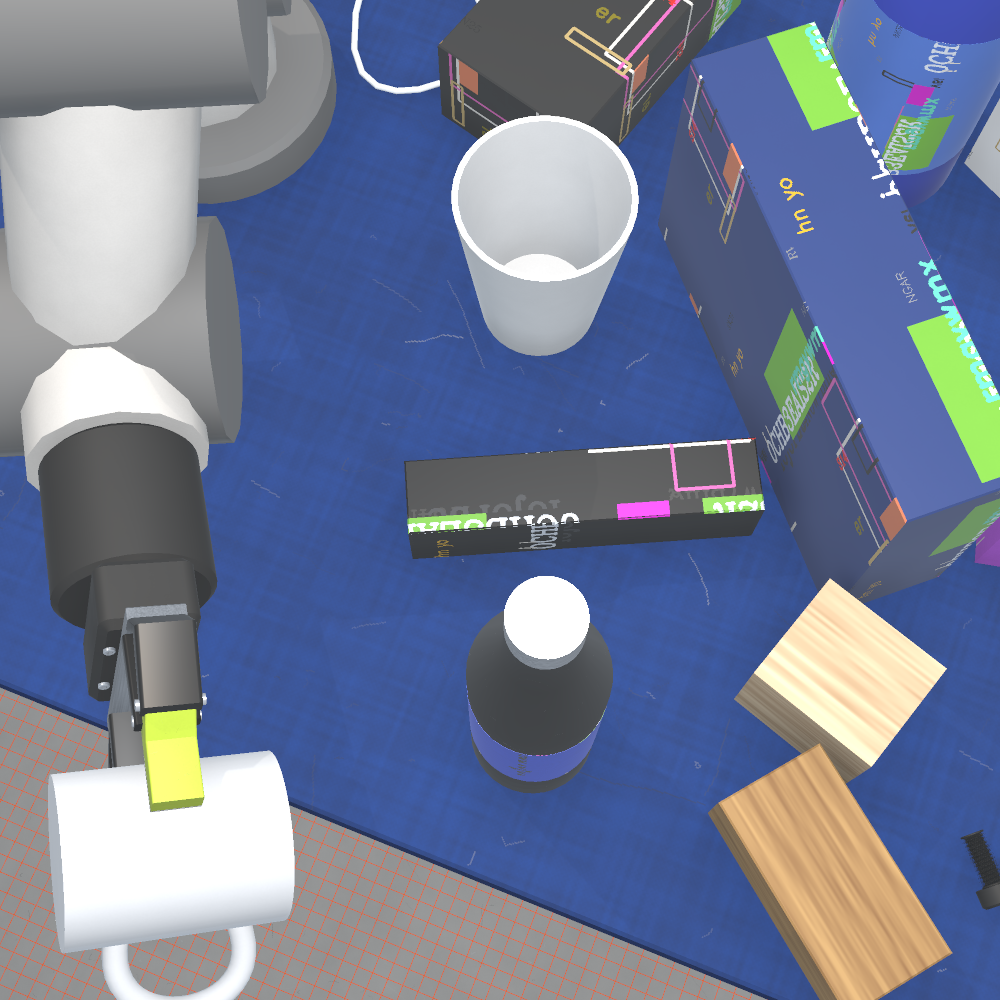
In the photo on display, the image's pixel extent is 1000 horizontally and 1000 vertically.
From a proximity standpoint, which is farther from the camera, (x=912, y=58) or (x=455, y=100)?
(x=455, y=100)

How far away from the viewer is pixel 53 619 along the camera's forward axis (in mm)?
777

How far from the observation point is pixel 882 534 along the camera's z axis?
2.173ft

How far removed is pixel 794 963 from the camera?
726 mm

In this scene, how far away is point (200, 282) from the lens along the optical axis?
2.244 feet

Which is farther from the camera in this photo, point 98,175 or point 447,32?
point 447,32

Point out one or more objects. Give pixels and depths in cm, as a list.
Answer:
- box [829, 318]: 66.0 cm
- block [828, 881]: 69.9 cm

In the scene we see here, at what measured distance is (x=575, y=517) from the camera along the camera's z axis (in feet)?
2.455

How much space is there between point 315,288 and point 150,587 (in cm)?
25.8

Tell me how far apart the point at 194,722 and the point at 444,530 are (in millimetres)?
194

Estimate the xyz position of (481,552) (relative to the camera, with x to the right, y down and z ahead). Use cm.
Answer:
(-0.9, 2.7, 78.4)

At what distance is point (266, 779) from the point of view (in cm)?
60.4

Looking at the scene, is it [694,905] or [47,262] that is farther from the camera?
[694,905]

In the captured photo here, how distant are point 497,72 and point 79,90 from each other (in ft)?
0.934

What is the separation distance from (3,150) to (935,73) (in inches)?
16.61

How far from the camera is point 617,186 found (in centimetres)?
74.5

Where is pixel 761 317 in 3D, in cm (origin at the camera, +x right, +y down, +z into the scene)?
(12.3, -8.6, 72.5)

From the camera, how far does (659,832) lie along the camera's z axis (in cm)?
74.5
